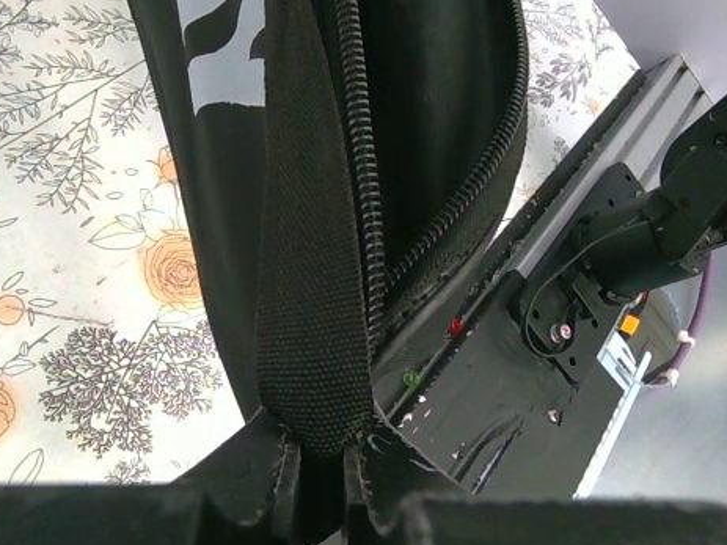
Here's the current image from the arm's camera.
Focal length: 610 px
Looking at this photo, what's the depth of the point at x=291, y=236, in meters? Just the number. 0.107
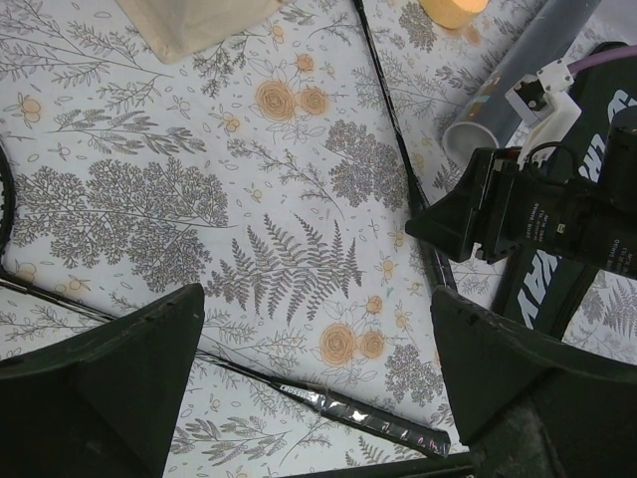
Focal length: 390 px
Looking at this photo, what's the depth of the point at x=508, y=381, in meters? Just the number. 0.087
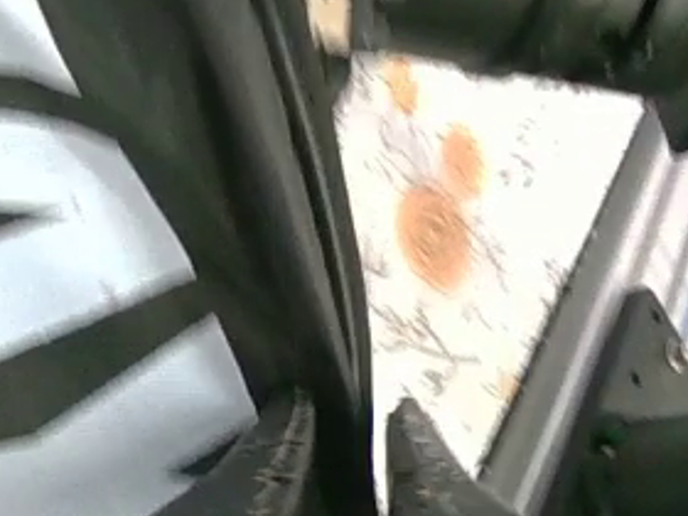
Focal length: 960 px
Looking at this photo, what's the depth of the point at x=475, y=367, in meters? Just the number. 0.337
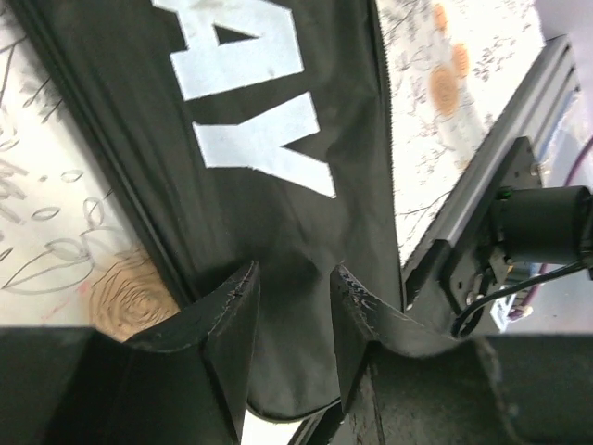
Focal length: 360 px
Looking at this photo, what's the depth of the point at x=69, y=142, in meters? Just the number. 0.127
